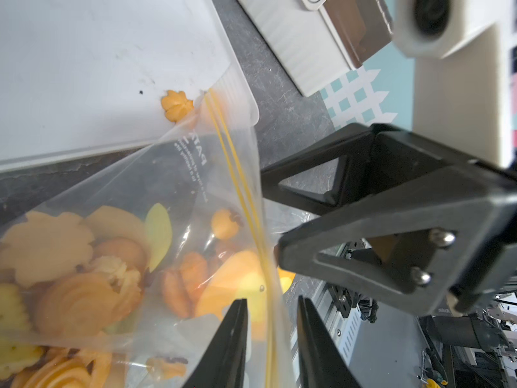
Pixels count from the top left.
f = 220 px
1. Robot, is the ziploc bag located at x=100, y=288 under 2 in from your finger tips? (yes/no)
no
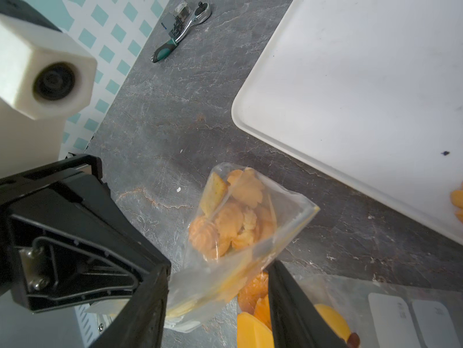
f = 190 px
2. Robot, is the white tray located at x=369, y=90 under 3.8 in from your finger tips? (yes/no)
no
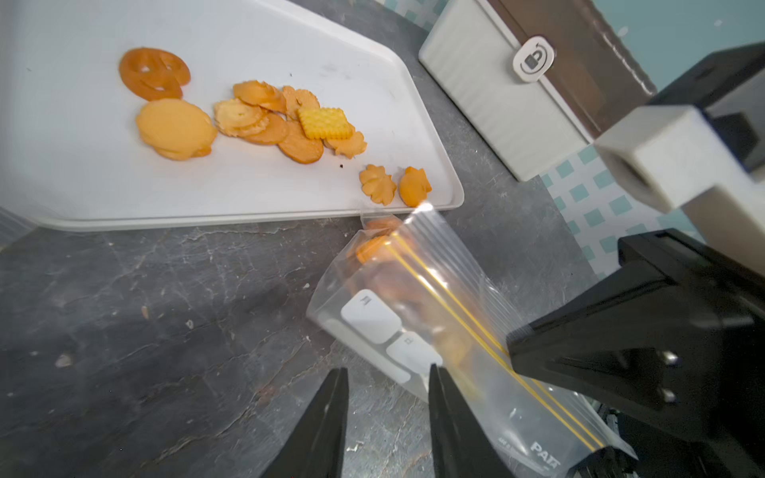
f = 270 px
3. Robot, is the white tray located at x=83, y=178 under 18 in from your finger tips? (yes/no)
yes
